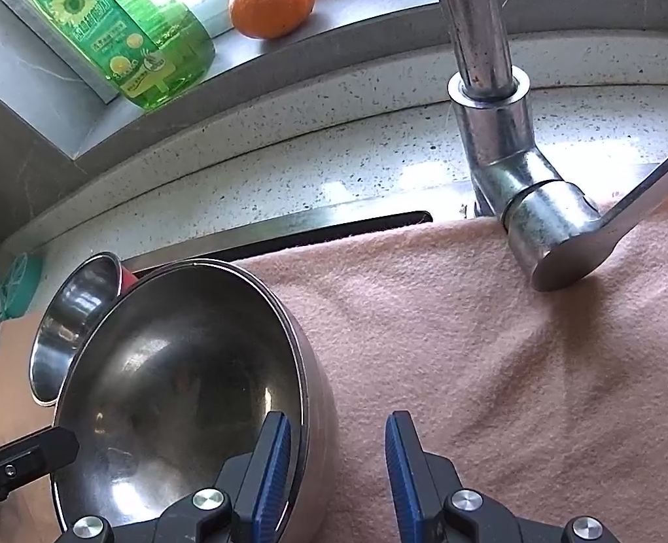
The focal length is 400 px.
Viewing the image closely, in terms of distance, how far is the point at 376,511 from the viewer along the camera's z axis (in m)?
0.149

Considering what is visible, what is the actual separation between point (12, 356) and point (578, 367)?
537 millimetres

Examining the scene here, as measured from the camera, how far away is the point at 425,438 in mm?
157

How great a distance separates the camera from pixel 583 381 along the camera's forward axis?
0.139 m

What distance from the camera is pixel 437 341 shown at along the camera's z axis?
177 mm

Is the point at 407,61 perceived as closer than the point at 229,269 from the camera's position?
No

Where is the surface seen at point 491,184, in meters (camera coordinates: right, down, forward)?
(0.071, -0.041, 0.173)

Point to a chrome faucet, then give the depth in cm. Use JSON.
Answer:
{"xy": [498, 126], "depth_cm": 15.5}

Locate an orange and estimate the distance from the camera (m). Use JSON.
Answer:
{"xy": [273, 2], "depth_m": 0.263}

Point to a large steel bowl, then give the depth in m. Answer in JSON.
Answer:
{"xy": [178, 375], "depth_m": 0.179}

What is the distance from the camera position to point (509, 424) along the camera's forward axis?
0.146m

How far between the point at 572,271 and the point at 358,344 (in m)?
0.106

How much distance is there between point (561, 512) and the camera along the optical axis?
0.387 ft

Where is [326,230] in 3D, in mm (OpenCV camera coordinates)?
(-5, -29, 283)

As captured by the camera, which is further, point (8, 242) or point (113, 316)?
point (8, 242)

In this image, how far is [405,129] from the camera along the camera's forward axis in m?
0.309

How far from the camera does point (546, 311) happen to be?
160 millimetres

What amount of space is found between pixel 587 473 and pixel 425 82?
286mm

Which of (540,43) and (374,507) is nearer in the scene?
(374,507)

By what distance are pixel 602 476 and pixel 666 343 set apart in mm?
63

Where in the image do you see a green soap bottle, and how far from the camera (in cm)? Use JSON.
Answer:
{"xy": [106, 8], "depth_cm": 24.0}
